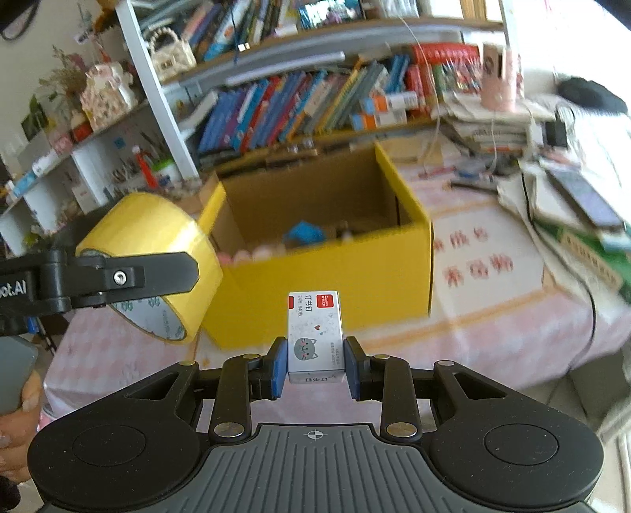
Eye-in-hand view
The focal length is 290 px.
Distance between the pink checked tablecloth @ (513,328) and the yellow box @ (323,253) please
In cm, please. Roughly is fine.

Estimated: 21 centimeters.

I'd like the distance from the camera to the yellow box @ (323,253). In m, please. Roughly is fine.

That's 0.23 meters.

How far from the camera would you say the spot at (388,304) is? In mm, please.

The spot at (388,304) sits about 271 millimeters away.

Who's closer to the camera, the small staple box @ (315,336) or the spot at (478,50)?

The small staple box @ (315,336) is in front.

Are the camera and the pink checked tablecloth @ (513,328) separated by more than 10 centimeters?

Yes.

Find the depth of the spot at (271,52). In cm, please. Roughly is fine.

The spot at (271,52) sits about 60 centimeters away.

